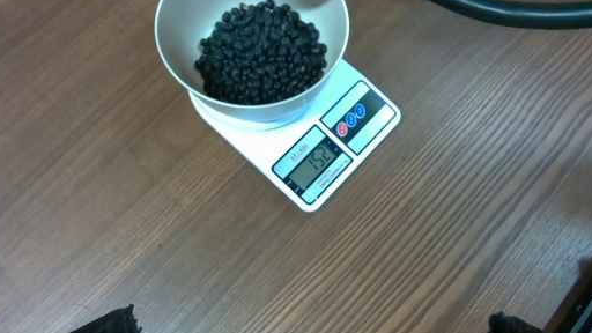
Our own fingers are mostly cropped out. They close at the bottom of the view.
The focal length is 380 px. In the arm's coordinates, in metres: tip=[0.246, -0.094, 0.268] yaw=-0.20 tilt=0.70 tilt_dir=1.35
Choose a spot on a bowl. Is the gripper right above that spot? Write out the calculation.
Bowl: at (176, 59)
Going straight down, the gripper lands at: (314, 300)
Error right in the picture ≈ -0.129 m
Error up in the picture ≈ 0.212 m
Picture right, in the arm's axes = (cos(yaw), sin(yaw)) = (cos(-0.20), sin(-0.20)) = (0.980, -0.199)
Picture up, in the arm's axes = (-sin(yaw), cos(yaw)) = (0.199, 0.980)
Move = error right · picture right + error up · picture up = -0.129 · (0.980, -0.199) + 0.212 · (0.199, 0.980) = (-0.084, 0.233) m
Goal = tip + move = (0.246, -0.094) + (-0.084, 0.233) = (0.162, 0.139) m
Distance to move = √((-0.084)² + 0.233²) = 0.248 m
Lined up (within 0.02 m)? 0.248 ≥ 0.02, so no
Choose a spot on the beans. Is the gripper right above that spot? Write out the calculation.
Beans: at (259, 53)
Going straight down, the gripper lands at: (314, 300)
Error right in the picture ≈ -0.056 m
Error up in the picture ≈ 0.228 m
Picture right, in the arm's axes = (cos(yaw), sin(yaw)) = (cos(-0.20), sin(-0.20)) = (0.980, -0.199)
Picture up, in the arm's axes = (-sin(yaw), cos(yaw)) = (0.199, 0.980)
Move = error right · picture right + error up · picture up = -0.056 · (0.980, -0.199) + 0.228 · (0.199, 0.980) = (-0.010, 0.235) m
Goal = tip + move = (0.246, -0.094) + (-0.010, 0.235) = (0.236, 0.141) m
Distance to move = √((-0.010)² + 0.235²) = 0.235 m
Lined up (within 0.02 m)? 0.235 ≥ 0.02, so no
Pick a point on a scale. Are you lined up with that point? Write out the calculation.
Scale: at (338, 140)
Going straight down, the gripper lands at: (314, 300)
Error right in the picture ≈ 0.021 m
Error up in the picture ≈ 0.161 m
Picture right, in the arm's axes = (cos(yaw), sin(yaw)) = (cos(-0.20), sin(-0.20)) = (0.980, -0.199)
Picture up, in the arm's axes = (-sin(yaw), cos(yaw)) = (0.199, 0.980)
Move = error right · picture right + error up · picture up = 0.021 · (0.980, -0.199) + 0.161 · (0.199, 0.980) = (0.053, 0.154) m
Goal = tip + move = (0.246, -0.094) + (0.053, 0.154) = (0.299, 0.060) m
Distance to move = √(0.053² + 0.154²) = 0.163 m
Lined up (within 0.02 m)? 0.163 ≥ 0.02, so no
